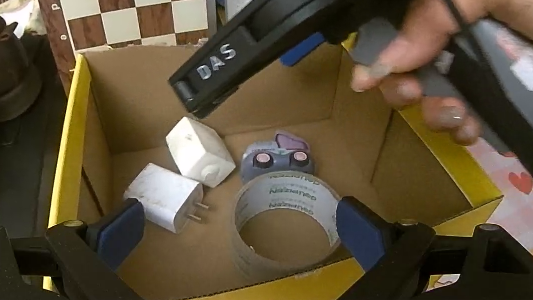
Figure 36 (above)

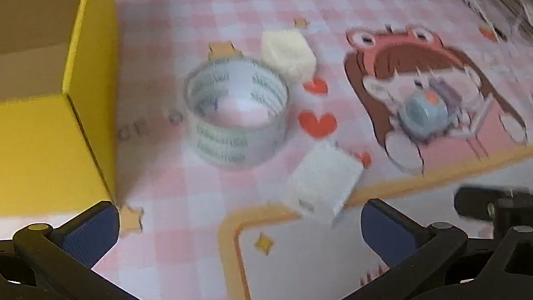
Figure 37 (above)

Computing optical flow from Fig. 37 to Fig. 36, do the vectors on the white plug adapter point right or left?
left
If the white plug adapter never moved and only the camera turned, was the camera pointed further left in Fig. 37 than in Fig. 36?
yes
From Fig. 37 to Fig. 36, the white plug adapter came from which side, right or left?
right
